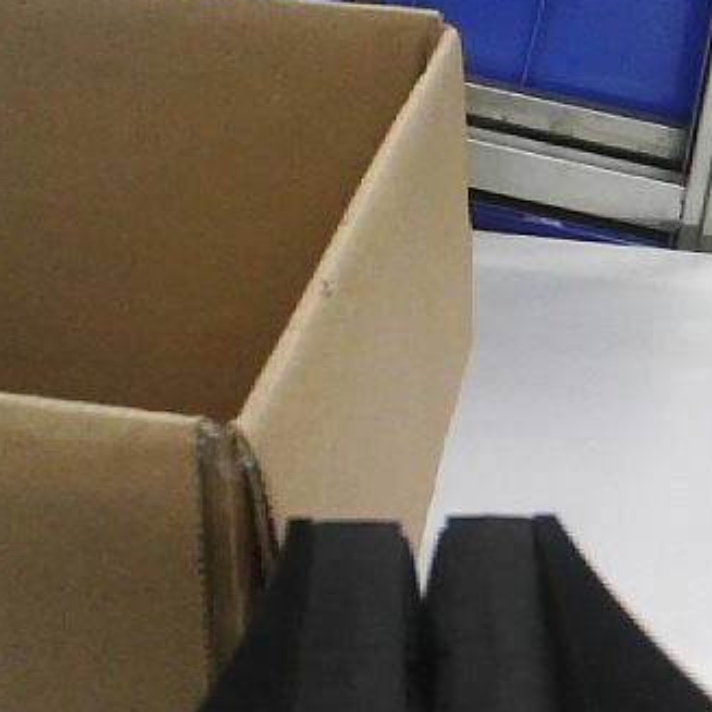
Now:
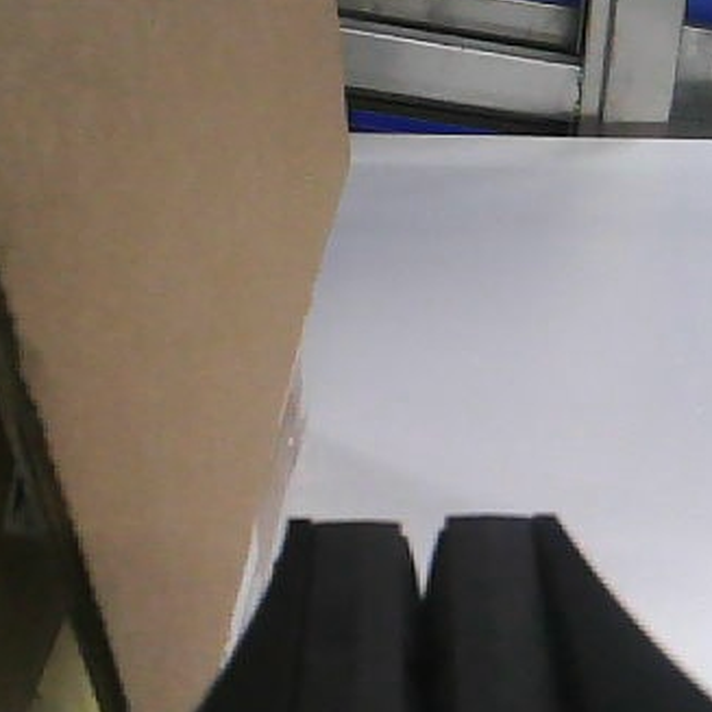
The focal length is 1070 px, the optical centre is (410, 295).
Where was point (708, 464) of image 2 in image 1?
out of view
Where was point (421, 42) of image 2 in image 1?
[541, 155]
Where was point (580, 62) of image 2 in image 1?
[684, 182]
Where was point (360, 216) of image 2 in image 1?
[474, 321]
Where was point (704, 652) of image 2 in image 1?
out of view
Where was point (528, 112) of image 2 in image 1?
[633, 220]
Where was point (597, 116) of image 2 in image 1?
[697, 229]
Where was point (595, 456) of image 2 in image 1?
[653, 583]
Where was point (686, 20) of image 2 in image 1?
out of view
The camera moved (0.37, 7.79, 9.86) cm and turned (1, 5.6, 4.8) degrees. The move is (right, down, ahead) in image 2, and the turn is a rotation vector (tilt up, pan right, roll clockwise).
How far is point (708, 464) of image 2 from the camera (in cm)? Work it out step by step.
In image 1: out of view, so can't triangulate
Depth ≈ 43.5 cm
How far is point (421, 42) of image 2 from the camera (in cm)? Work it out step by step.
In image 1: (541, 155)
Lens distortion: small
Without the rotation = (541, 155) rotated by (-1, -5.6, -4.8) degrees = (424, 169)
Shift in y = 169 − 42 = 127 px
Pixels from centre = 169 − 295 = -126 px
Depth = (focal length × move down − pixels from centre × move ahead) / shift = (1070 × 7.79 − (-126) × 9.86) / 127 = (8335.3 − (-1242.36)) / 127 = 9577.66 / 127 = 75.4 cm
